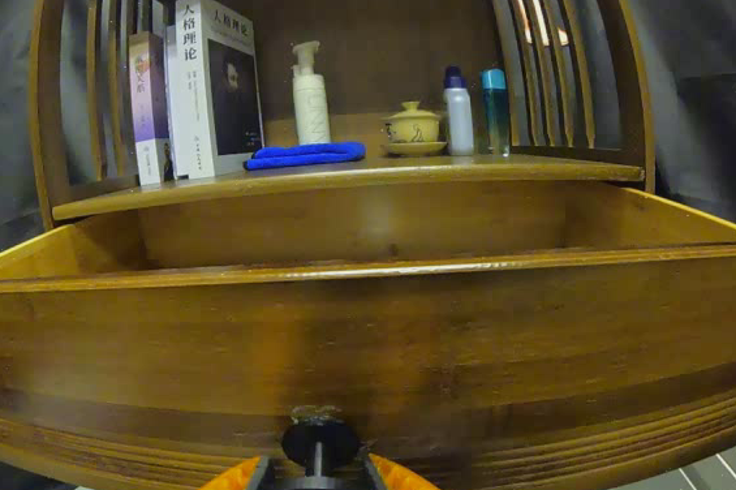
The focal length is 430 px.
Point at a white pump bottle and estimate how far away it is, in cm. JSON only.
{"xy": [310, 97], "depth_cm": 50.5}
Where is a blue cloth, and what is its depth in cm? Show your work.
Pixel: (305, 155)
Opposite edges: (247, 160), (365, 149)
Size in pixels = √((365 − 247)² + (160 − 149)²) = 119 px
True size ≈ 14.6 cm
Distance = focal length × true size ÷ size in pixels = 430 × 14.6 ÷ 119 = 52.8 cm
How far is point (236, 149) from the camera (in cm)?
50.3
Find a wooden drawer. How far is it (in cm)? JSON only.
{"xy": [357, 362], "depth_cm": 14.2}
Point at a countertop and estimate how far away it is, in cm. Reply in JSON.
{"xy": [500, 170], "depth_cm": 28.9}
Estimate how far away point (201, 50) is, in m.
0.398
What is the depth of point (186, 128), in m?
0.442
